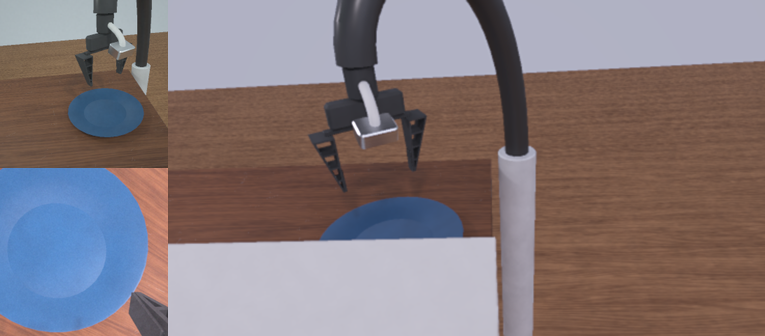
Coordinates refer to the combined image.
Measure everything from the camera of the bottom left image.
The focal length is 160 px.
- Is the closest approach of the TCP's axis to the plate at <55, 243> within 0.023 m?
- yes
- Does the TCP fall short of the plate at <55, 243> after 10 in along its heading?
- no
